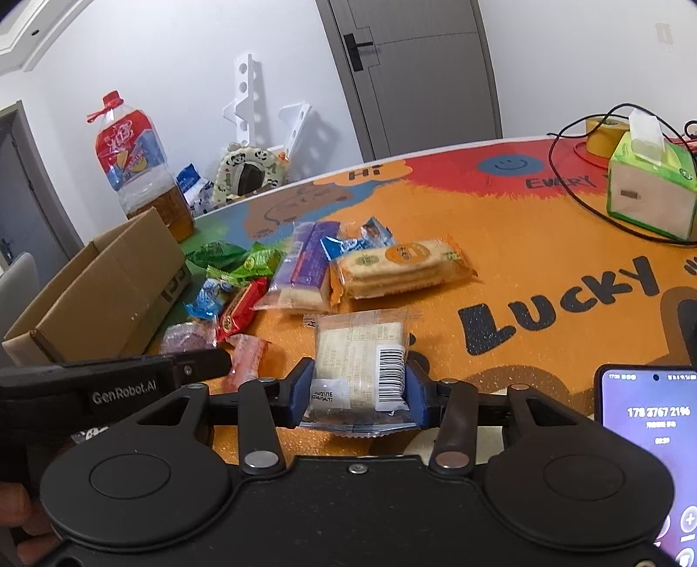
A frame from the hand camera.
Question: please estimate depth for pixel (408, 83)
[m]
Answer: The depth is 1.522 meters.

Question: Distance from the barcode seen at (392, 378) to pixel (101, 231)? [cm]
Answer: That's roughly 297.6 centimeters.

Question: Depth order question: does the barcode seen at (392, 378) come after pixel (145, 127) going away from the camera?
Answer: No.

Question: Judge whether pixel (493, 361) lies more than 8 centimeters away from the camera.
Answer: Yes.

